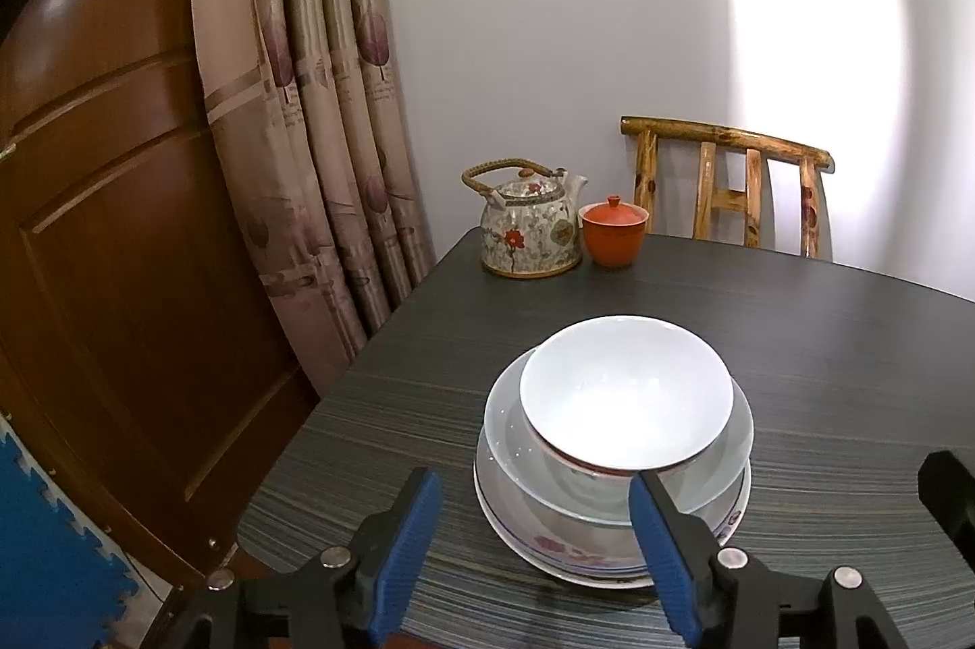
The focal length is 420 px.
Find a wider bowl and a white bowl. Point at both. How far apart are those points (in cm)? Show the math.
Wider bowl: at (739, 438), depth: about 20.0 cm
White bowl: at (624, 401), depth: about 22.2 cm
Offset across the image: about 6.4 cm
Depth offset = 22.2 - 20.0 = 2.2 cm
Total distance = sqrt(offset across the image^2 + depth offset^2) = sqrt(6.4^2 + 2.2^2) = 6.8 cm
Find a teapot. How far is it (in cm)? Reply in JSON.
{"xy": [531, 225], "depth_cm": 47.0}
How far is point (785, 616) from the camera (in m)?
0.059
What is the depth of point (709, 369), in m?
0.214
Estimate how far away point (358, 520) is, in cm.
26.2
